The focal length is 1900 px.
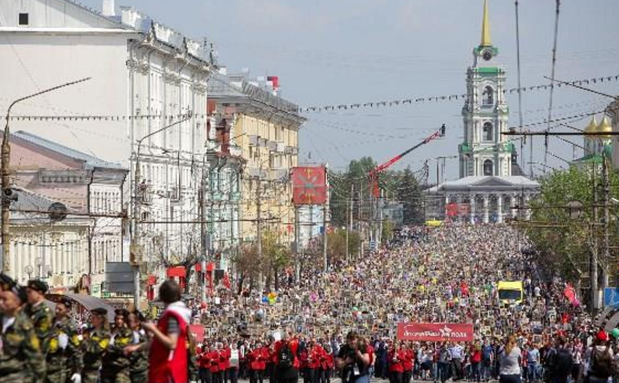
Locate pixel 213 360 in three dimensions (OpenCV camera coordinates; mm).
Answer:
(-2398, 4236, 47593)

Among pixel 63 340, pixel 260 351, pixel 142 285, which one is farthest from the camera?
pixel 142 285

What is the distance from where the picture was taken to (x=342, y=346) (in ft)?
80.2

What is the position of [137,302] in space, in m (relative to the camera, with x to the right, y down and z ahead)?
(-5.09, 3.29, 56.26)

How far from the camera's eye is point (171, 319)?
15526 millimetres

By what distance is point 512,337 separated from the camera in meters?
28.2

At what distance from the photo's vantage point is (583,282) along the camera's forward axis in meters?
75.5

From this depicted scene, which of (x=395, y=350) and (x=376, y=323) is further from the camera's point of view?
(x=376, y=323)

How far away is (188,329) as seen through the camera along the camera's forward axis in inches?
646

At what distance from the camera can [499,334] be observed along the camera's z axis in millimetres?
70142

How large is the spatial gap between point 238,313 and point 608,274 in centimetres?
1549

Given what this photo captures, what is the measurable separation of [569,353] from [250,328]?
134 feet

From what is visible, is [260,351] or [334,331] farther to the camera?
[334,331]

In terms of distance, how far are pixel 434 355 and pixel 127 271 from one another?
9791mm

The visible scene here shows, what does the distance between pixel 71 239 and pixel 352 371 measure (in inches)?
2091

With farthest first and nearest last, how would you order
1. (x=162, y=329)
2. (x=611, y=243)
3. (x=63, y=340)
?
(x=611, y=243) > (x=63, y=340) > (x=162, y=329)

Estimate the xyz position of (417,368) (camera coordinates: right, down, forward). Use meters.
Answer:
(3.37, 5.50, 59.06)

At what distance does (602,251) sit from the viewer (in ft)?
237

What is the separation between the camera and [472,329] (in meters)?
61.3

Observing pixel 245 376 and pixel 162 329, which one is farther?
pixel 245 376

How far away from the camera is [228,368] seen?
49966 millimetres

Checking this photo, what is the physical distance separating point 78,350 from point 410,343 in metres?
37.9

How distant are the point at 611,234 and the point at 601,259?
2830 mm
